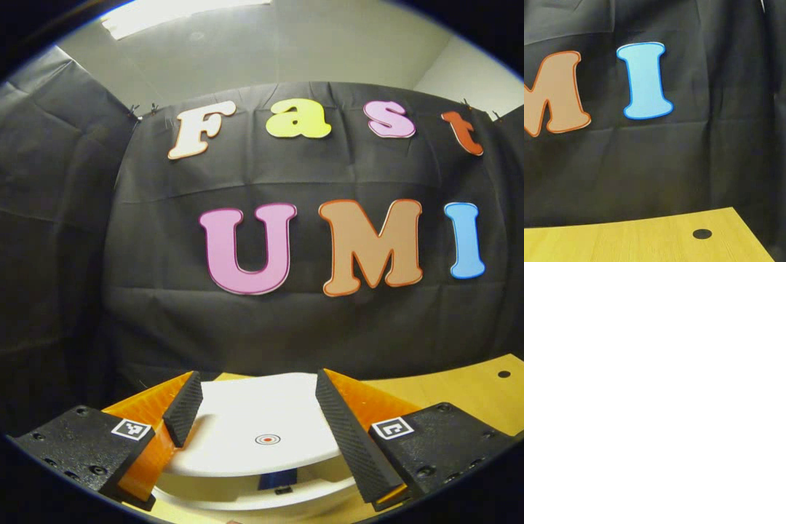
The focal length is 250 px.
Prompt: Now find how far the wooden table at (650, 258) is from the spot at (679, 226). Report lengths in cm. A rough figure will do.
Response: 20 centimetres

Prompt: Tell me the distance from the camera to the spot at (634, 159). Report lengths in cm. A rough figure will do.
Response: 85 centimetres

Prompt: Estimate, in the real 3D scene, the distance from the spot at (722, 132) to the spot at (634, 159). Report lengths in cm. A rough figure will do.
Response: 34 centimetres

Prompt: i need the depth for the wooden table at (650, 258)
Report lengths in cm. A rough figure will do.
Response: 56 centimetres

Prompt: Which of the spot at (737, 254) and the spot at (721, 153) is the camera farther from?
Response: The spot at (721, 153)

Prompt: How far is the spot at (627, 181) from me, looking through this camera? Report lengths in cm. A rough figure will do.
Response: 85 centimetres

